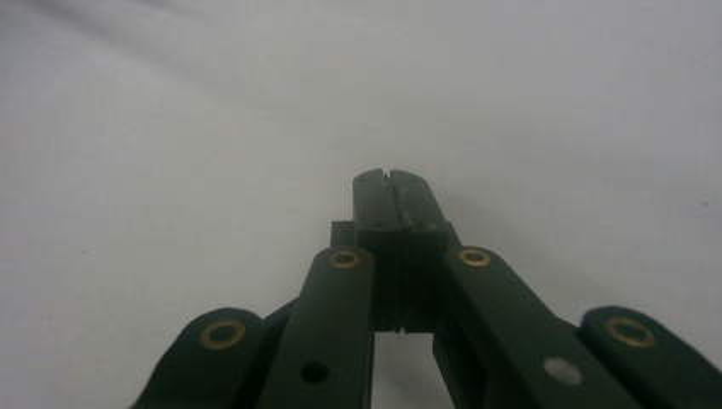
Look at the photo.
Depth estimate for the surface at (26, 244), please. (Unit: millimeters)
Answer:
142mm or so.
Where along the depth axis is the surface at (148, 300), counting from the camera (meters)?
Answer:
About 0.123m.
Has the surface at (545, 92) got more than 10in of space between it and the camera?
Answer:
No.
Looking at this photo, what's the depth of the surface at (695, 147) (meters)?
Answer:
Maybe 0.123m.
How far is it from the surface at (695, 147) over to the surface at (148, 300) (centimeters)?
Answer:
They're about 19.0cm apart.
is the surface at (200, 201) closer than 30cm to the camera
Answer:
Yes.
